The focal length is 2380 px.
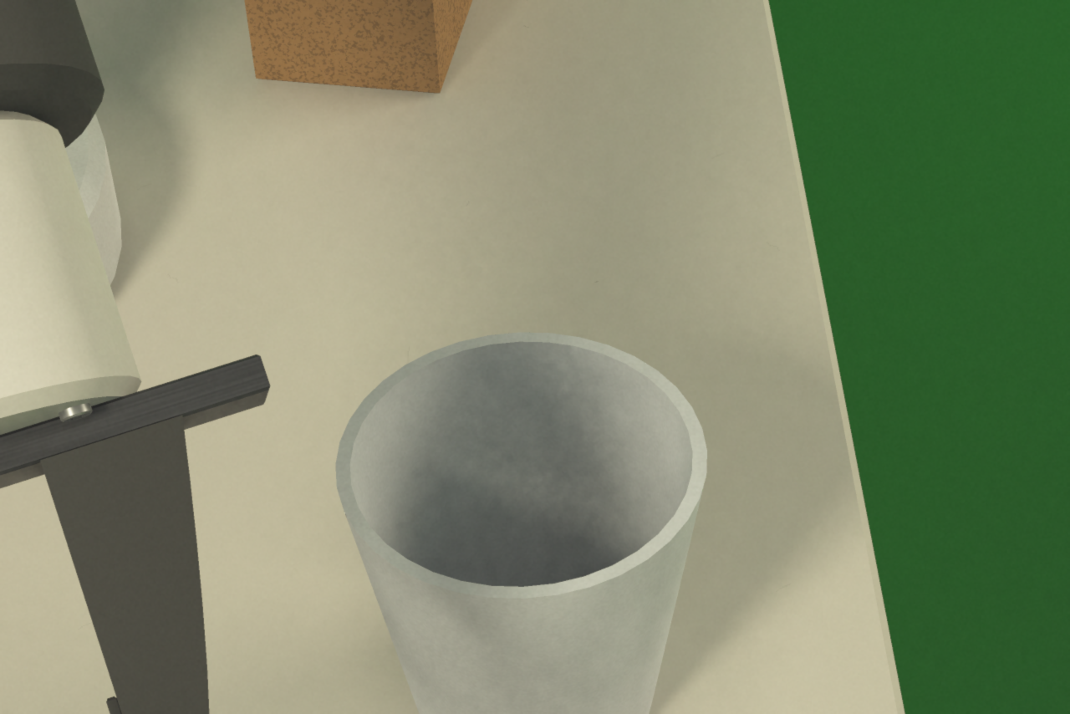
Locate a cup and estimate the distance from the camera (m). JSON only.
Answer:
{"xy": [524, 510], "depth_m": 0.541}

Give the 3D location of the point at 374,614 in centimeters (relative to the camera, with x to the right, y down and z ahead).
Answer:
(-3.8, 6.0, 55.9)

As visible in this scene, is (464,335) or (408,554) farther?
(464,335)

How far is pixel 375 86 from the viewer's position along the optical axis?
0.71 m

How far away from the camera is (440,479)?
1.731 feet

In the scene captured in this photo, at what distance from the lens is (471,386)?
0.52 meters

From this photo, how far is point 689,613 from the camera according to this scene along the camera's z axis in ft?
1.82

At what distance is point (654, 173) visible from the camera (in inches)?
26.60

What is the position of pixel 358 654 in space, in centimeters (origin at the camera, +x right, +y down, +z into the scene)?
(-4.1, 6.9, 55.0)

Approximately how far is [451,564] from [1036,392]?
1.01 metres

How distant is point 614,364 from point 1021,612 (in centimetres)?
90.5

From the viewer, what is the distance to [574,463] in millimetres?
531

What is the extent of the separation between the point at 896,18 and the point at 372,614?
1.31m

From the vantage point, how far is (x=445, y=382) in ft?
1.69

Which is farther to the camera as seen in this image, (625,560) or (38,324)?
(625,560)

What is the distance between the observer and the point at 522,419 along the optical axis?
0.53 meters

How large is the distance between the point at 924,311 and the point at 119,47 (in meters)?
0.91
